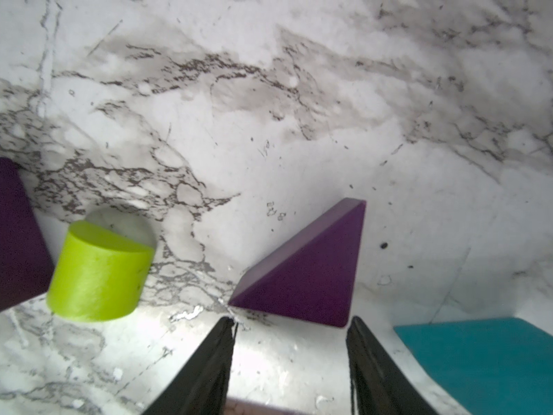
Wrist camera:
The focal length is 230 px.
If y grows downward from the top of the photo, does the teal triangle located at 498,363 have a bigger y than the lime-green stub located at 102,268?
Answer:
yes
Shifting the teal triangle located at 498,363 which way, left or right in the camera view, would widen the horizontal gap between it and the purple triangle located at 298,284?
Answer:
right
If the image is turned a quarter turn counterclockwise, does the teal triangle located at 498,363 end up higher or lower than the purple triangle located at 298,284?
Answer:
higher
If you read the image row by row starting at the bottom edge, which of the teal triangle located at 498,363 or the purple triangle located at 298,284 comes up first?
Answer:
the teal triangle
